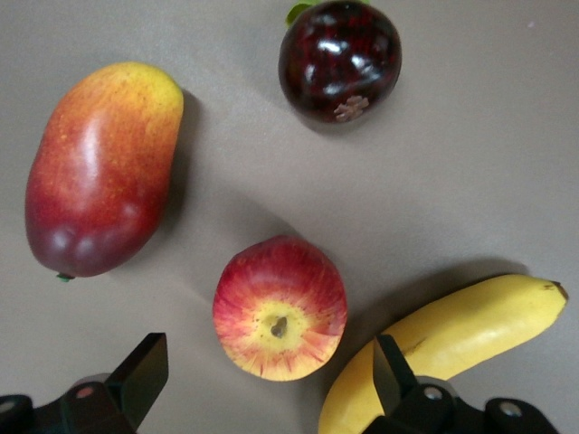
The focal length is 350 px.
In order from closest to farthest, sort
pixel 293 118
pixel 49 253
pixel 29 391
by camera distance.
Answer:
pixel 49 253, pixel 293 118, pixel 29 391

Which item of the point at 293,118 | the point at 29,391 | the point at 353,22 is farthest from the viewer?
the point at 29,391

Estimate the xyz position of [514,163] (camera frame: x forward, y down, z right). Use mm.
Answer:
(217, -36, 139)

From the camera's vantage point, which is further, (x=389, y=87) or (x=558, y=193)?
(x=558, y=193)

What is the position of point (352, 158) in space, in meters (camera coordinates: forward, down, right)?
(0.218, -0.039, 0.037)

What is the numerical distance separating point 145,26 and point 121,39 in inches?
0.64

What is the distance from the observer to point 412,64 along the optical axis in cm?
20.9

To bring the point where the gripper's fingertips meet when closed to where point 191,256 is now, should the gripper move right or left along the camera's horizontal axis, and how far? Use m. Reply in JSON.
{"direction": "left", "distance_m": 0.055}

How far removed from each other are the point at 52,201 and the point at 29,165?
7.9 centimetres

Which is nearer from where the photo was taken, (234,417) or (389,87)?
(389,87)

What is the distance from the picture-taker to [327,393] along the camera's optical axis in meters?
0.243

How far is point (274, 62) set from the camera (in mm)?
209

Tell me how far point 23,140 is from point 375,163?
0.220 m

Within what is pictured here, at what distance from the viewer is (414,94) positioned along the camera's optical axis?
0.212 meters

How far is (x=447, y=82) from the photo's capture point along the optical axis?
0.210m

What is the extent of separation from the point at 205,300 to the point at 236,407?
8.0 centimetres

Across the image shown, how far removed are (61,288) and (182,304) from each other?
3.21 inches

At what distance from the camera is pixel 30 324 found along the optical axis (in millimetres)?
235

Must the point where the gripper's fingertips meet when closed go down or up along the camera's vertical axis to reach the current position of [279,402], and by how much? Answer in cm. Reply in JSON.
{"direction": "down", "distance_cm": 6.5}

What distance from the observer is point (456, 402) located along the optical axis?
0.335ft

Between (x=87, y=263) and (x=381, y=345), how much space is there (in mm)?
152

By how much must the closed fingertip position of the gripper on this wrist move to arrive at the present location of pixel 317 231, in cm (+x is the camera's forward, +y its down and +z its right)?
(6.0, -5.5, 2.6)

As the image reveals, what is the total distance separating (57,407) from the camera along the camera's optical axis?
10.4 centimetres

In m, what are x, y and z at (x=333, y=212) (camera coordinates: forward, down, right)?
(0.223, -0.006, 0.026)

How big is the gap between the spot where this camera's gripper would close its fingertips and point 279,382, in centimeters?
9.1

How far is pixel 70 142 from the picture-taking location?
162mm

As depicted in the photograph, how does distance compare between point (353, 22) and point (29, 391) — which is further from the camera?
point (29, 391)
